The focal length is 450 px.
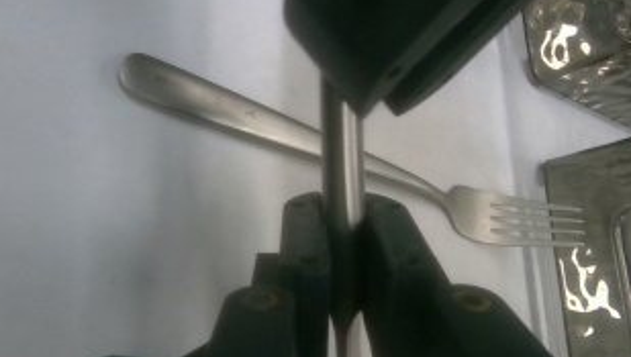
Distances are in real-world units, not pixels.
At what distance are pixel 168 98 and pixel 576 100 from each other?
254 mm

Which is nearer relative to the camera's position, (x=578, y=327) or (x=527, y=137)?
(x=578, y=327)

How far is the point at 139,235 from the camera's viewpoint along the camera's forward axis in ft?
0.359

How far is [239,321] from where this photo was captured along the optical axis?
0.200ft

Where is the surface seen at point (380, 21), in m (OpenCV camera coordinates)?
(0.009, -0.022, 0.064)

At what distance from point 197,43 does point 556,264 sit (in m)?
0.197

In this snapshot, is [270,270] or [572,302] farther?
[572,302]

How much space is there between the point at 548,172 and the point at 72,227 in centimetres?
22.1

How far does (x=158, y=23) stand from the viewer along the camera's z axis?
12.6 centimetres

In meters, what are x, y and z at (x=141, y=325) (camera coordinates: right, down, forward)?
(-0.042, 0.036, 0.105)

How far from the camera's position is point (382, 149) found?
0.170m

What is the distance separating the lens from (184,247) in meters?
0.115

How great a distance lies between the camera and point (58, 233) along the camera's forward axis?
0.324 feet

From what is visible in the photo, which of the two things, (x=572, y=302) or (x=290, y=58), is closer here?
(x=290, y=58)

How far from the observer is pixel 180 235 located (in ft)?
0.380

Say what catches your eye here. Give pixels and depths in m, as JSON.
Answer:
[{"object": "fork", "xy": [276, 129], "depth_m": 0.140}]

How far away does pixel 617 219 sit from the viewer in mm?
203

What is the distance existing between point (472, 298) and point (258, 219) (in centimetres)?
7.5
